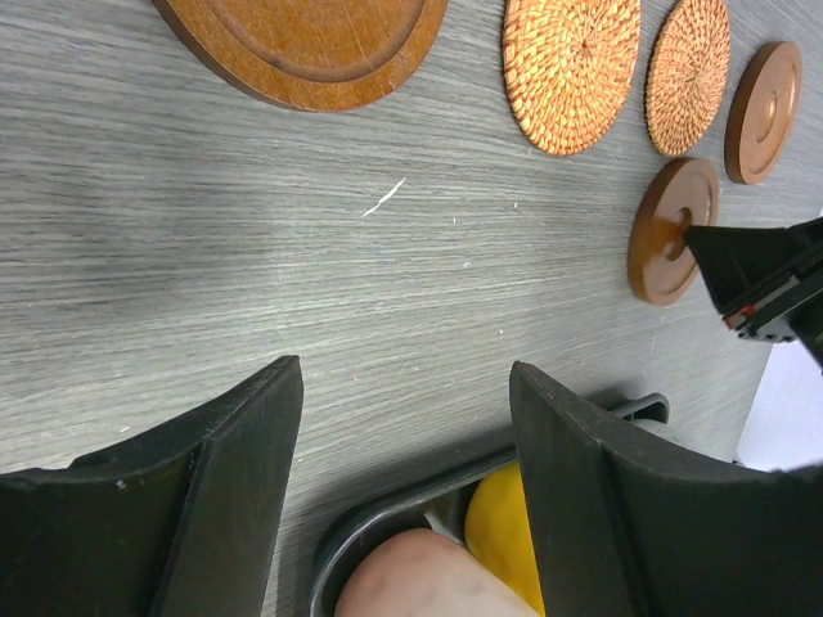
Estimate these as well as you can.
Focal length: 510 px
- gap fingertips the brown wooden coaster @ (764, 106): 42.1 cm
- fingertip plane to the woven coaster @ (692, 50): 24.2 cm
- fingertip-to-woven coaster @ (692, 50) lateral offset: right 17.7 cm
